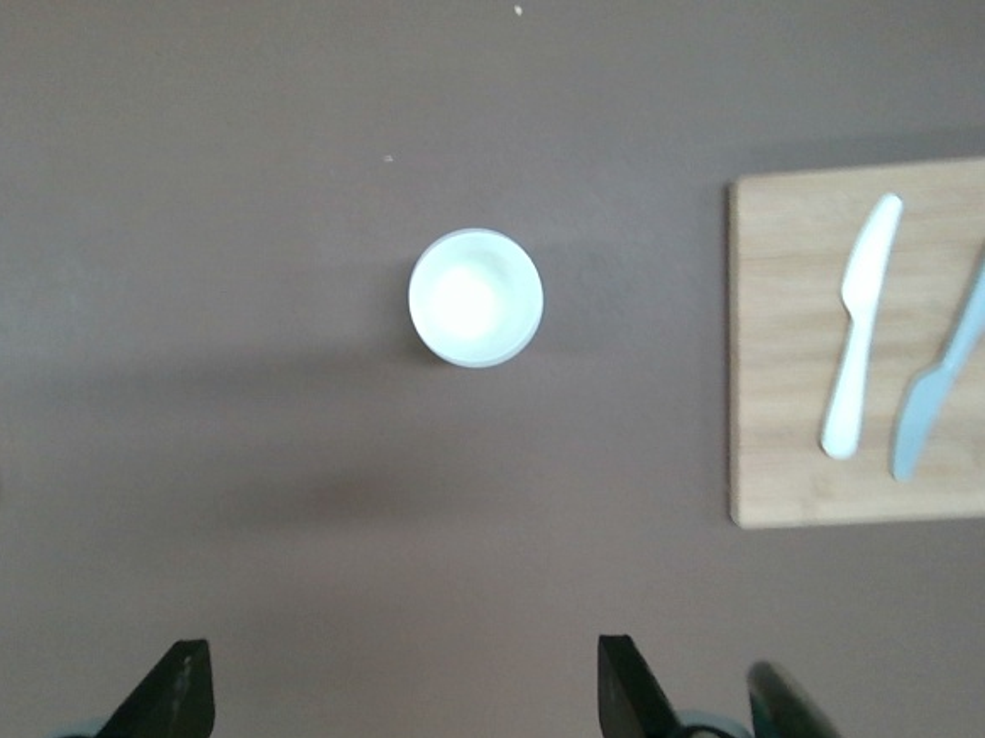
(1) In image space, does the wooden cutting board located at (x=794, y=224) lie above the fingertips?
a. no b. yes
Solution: b
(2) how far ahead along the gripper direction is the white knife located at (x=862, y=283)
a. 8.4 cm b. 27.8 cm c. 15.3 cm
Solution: b
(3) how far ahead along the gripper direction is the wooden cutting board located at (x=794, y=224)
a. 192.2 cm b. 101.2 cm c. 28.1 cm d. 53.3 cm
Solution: c
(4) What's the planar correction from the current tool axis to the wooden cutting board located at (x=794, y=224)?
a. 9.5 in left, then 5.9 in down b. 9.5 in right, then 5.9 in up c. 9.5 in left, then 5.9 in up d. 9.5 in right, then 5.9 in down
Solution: b
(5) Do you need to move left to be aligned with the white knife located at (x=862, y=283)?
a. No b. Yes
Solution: a
